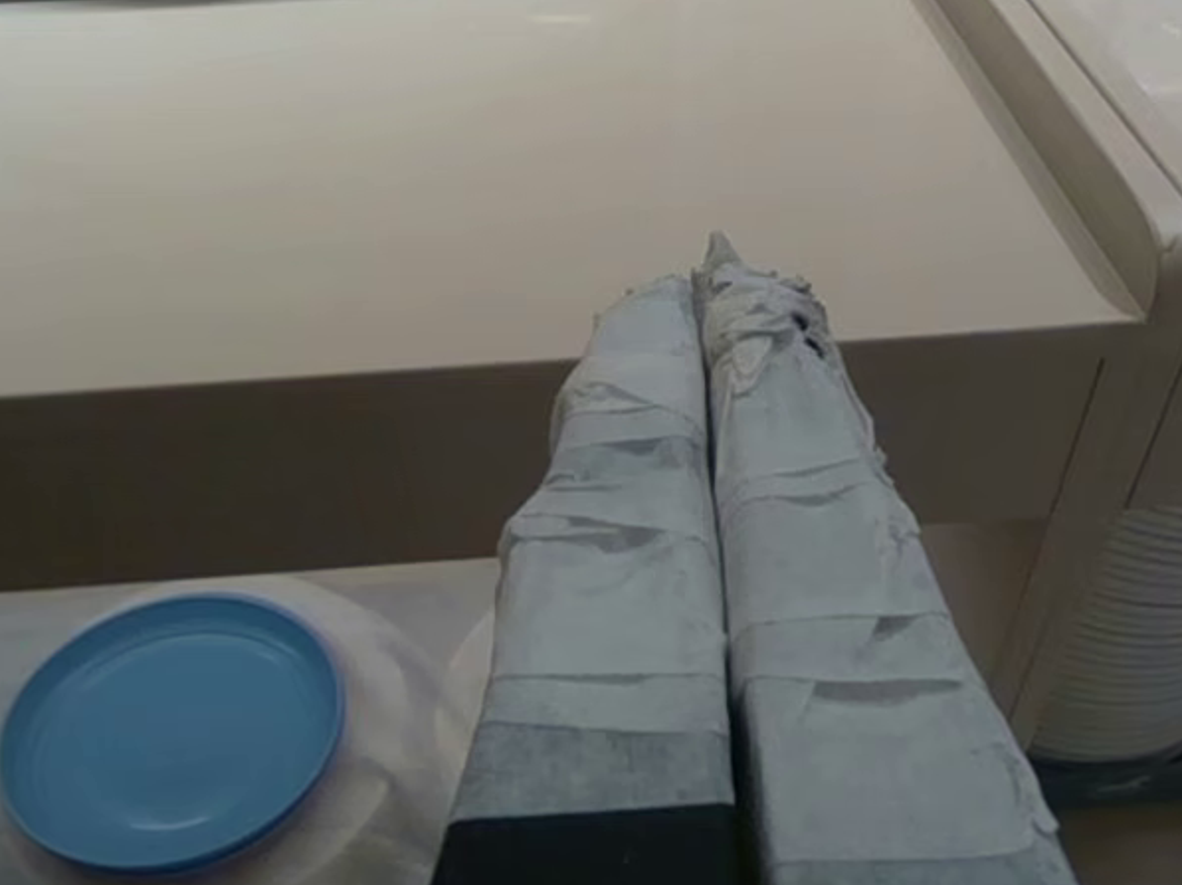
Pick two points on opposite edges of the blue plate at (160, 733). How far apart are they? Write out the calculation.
Real span ≈ 19.2 cm
Endpoints: (2, 733), (339, 733)
Span in pixels = 339 - 2 = 337 px
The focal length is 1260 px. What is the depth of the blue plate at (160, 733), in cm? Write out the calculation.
Depth = focal length × real span / span in pixels = 1260 × 19.2 / 337 = 71.8 cm
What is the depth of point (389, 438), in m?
0.389
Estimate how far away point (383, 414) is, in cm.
38.3
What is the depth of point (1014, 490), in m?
0.440
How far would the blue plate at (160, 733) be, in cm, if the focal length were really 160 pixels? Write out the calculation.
Depth = focal length × real span / span in pixels = 160 × 19.2 / 337 = 9.1 cm
